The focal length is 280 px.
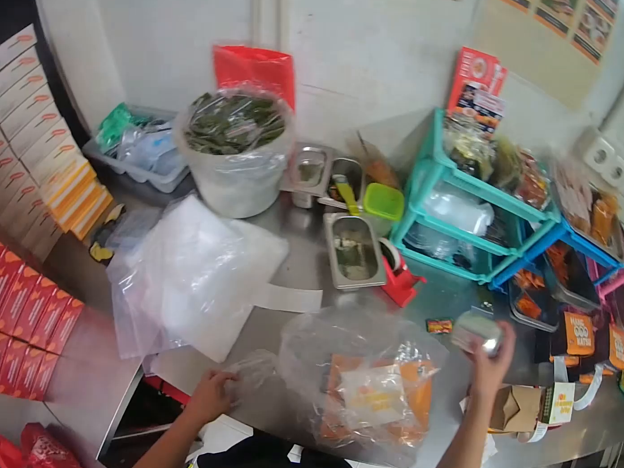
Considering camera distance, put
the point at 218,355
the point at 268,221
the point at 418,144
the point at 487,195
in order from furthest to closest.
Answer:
the point at 268,221, the point at 418,144, the point at 218,355, the point at 487,195

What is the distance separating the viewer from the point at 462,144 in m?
0.428

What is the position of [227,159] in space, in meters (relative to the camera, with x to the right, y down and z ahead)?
(-0.154, -0.136, 0.476)

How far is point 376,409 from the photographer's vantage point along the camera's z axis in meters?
0.395

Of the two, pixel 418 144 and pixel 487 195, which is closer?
pixel 487 195

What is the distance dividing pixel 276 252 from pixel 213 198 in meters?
0.198

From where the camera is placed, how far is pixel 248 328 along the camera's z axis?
55.2 cm

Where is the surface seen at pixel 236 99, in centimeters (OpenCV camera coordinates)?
(-18.0, -32.2, 58.9)

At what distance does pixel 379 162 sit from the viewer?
0.644 m

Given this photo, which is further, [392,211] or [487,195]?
[392,211]

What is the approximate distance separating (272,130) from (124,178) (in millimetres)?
679

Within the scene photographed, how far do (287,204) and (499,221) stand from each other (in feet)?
1.814

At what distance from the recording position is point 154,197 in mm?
755

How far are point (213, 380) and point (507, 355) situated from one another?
20.19 inches

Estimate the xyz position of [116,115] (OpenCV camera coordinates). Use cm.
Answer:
(-75.3, -45.5, 79.0)

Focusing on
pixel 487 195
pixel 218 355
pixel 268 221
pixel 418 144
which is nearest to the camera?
pixel 487 195

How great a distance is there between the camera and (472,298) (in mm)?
639

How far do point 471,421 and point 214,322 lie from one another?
53.0 cm

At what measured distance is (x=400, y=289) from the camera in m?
0.585

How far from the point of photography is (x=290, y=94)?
1.892ft

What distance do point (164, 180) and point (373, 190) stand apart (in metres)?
0.553

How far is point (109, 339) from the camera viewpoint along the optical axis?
0.499 metres
